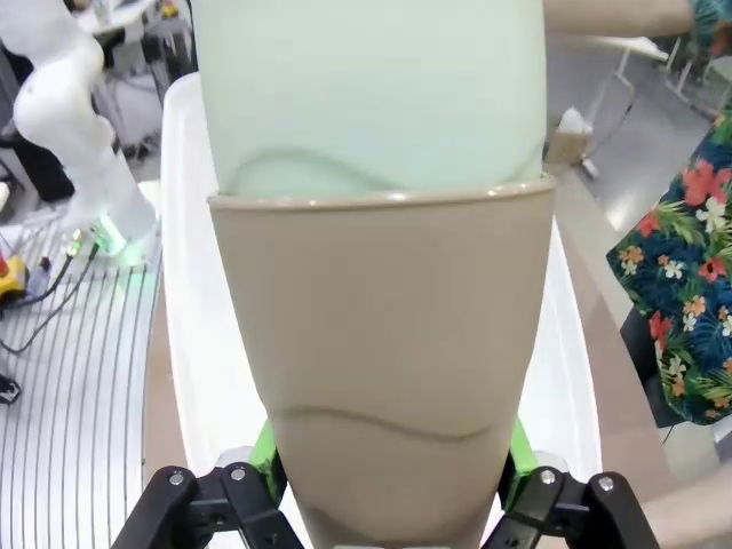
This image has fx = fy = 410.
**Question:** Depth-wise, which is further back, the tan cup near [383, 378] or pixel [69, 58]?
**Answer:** Looks like pixel [69, 58].

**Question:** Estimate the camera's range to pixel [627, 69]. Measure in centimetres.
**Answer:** 344.7 centimetres, roughly.

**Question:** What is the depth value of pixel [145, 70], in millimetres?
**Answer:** Pixel [145, 70] sits about 1845 millimetres away.

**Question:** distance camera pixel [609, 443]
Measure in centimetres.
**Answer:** Looks like 39.0 centimetres.

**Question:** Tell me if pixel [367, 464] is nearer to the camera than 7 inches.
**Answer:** Yes

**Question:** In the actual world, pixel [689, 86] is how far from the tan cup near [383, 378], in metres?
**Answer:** Estimated: 5.965 metres.

